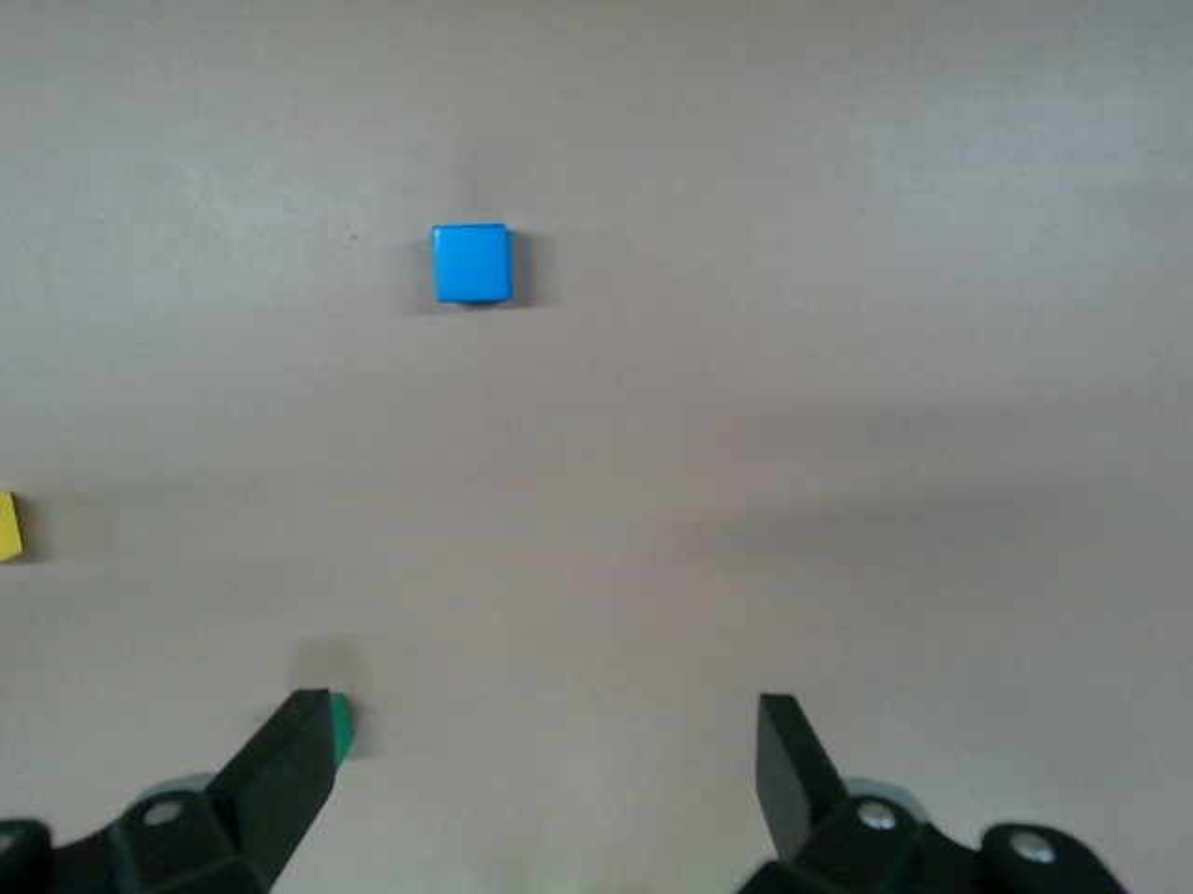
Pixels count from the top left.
**A curtain drawn across the picture starting from the right side would cover which first, the blue block @ (474, 270) or the yellow block @ (10, 531)?
a. the blue block
b. the yellow block**
a

**If a scanner bar swept this photo starting at its right side, which would it pass over later, the yellow block @ (10, 531) or the blue block @ (474, 270)?
a. the blue block
b. the yellow block**
b

